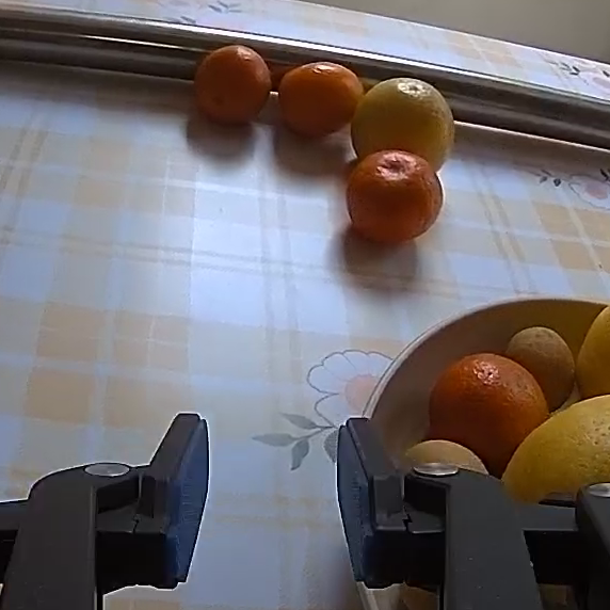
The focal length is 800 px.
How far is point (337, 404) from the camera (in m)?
0.254
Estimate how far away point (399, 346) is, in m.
0.282
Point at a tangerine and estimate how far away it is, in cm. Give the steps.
Pixel: (391, 186)
Edge pixels: (346, 197), (442, 197)
Size in the image = 442 − 346 = 96 px
True size ≈ 3.9 cm
Distance from the camera = focal length × true size ÷ size in the image = 800 × 3.9 ÷ 96 = 32.5 cm
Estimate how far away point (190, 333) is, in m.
0.267
